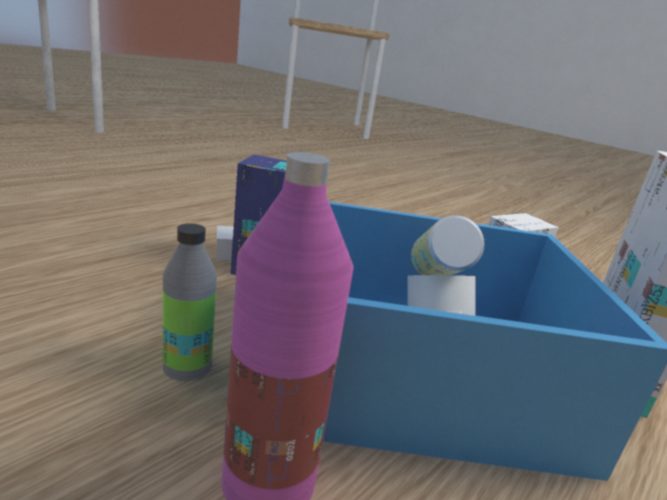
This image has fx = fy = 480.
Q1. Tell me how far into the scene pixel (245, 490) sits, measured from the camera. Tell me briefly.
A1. The estimated depth of pixel (245, 490) from the camera is 0.407m.

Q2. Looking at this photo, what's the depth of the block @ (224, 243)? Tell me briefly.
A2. The distance between the lens and the block @ (224, 243) is 0.859m.

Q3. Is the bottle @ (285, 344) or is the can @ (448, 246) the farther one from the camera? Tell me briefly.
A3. Looking at the bottle @ (285, 344) and the can @ (448, 246), the one further back is the can.

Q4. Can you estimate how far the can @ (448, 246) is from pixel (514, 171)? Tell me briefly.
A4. The 3D distance between pixel (514, 171) and the can @ (448, 246) comes to 1.637m.

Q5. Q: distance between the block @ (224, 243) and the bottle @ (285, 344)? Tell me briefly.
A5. distance from the block @ (224, 243) to the bottle @ (285, 344) is roughly 0.545m

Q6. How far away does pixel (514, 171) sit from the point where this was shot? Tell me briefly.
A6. From the viewpoint of this photo, pixel (514, 171) is 2.034m away.

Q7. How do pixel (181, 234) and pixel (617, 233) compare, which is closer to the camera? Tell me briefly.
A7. Looking at pixel (181, 234) and pixel (617, 233), the camera sits closer to pixel (181, 234).

